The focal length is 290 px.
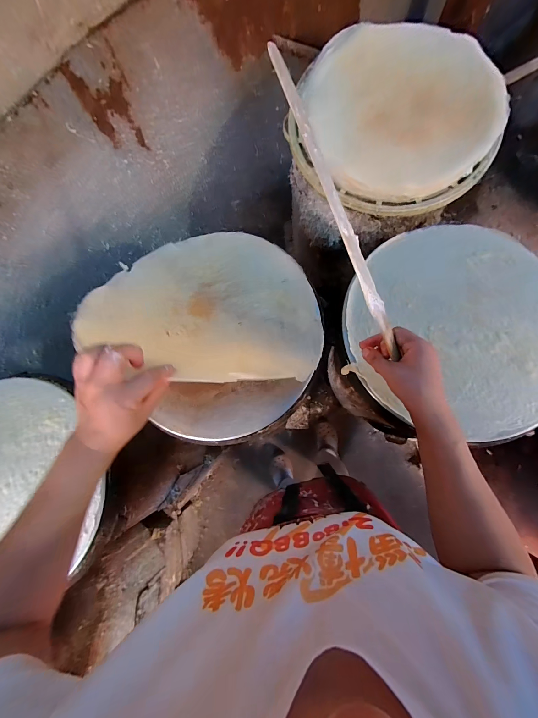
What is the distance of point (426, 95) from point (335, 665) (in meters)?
0.837

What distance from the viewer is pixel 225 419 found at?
49.8cm

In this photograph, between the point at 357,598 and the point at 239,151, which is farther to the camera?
the point at 239,151

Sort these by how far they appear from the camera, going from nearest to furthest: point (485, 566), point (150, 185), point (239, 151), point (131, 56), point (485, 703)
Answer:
point (485, 703), point (485, 566), point (131, 56), point (150, 185), point (239, 151)

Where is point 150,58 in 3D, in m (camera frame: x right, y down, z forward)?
(-0.233, -0.587, 0.564)

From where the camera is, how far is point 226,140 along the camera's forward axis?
78.2cm

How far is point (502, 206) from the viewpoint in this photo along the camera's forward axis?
1439 millimetres

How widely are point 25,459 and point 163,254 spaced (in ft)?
1.439

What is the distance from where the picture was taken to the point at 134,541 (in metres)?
0.894

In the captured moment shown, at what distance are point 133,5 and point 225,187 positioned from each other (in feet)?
1.345

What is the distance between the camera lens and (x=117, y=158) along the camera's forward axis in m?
0.641

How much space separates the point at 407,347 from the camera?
1.164 ft

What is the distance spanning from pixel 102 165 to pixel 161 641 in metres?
0.807

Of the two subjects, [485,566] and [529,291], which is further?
[529,291]

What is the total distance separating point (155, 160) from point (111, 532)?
2.672 feet

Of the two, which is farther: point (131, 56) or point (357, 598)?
point (131, 56)

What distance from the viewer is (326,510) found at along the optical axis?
1.589ft

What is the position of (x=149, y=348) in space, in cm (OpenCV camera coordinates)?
(-16.9, -1.5, 40.7)

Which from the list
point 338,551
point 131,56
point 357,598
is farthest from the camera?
point 131,56

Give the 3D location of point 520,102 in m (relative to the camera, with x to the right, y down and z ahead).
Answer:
(1.272, -1.297, 1.456)

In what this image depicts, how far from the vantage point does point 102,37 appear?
1.658 feet

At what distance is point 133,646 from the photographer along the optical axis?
0.218 metres

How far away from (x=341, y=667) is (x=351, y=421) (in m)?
1.155
